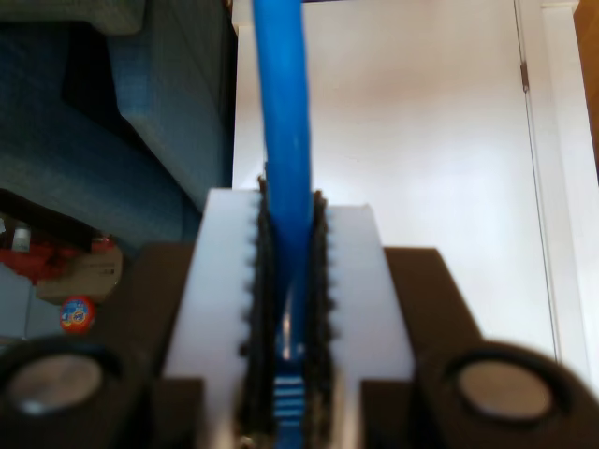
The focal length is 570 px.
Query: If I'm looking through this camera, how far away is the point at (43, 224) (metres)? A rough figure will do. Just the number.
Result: 2.9
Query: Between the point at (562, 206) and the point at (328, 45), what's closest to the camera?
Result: point at (562, 206)
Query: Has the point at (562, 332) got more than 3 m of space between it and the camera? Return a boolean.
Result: false
